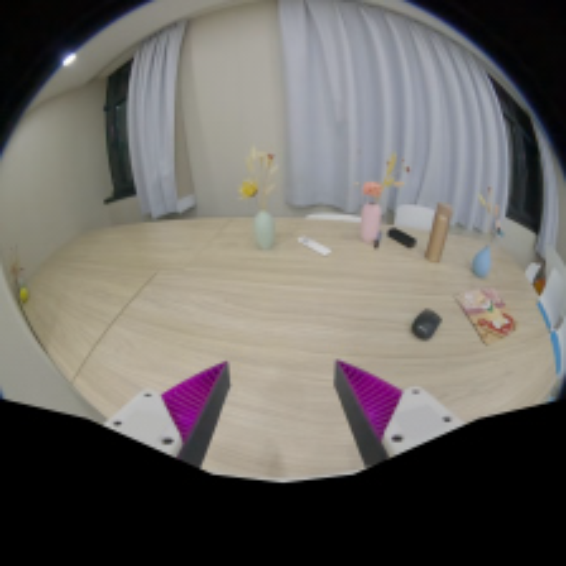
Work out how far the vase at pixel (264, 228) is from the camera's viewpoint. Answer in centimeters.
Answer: 69.9 cm, roughly.
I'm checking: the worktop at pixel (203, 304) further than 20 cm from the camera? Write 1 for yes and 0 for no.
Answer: 1
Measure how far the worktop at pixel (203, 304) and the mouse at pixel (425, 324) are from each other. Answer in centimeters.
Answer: They're about 54.3 cm apart.
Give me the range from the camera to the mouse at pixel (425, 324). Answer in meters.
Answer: It's roughly 0.412 m from the lens.
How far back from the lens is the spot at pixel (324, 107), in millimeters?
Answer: About 939 mm from the camera.
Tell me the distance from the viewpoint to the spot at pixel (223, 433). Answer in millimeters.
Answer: Roughly 289 mm from the viewpoint.
